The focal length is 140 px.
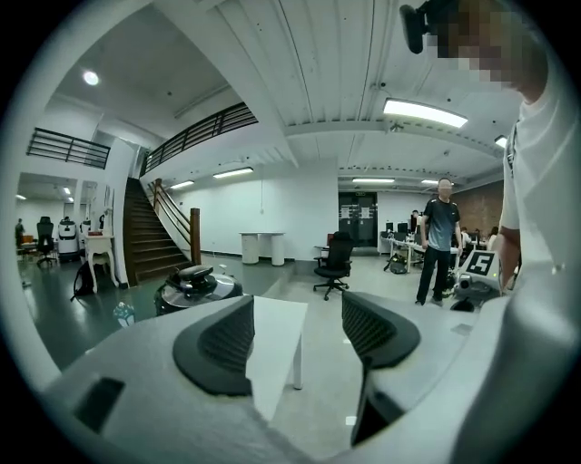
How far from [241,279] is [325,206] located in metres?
2.421

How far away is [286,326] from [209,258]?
370.1 cm

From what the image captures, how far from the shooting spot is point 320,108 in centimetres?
158.5

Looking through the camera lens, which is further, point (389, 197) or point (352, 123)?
point (389, 197)

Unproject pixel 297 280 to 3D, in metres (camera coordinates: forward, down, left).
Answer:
(2.889, 1.118, -0.042)

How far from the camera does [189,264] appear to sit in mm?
2454

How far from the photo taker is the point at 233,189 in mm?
3767

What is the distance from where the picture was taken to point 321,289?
2.432m

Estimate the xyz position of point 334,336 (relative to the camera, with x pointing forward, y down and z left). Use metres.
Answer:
(1.249, 1.181, -0.429)

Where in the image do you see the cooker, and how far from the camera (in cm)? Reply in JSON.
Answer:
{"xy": [196, 285], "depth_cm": 29.7}

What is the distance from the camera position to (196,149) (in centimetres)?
259.1

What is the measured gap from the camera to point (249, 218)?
3.657 m

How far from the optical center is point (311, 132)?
192.2cm

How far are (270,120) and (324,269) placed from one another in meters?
2.498

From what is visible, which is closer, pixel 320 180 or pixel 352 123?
pixel 352 123

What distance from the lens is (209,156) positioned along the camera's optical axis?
2732mm

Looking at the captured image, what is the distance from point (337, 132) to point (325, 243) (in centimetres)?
232.2

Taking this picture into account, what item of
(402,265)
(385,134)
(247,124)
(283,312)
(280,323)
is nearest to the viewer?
(280,323)

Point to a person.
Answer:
(442, 240)
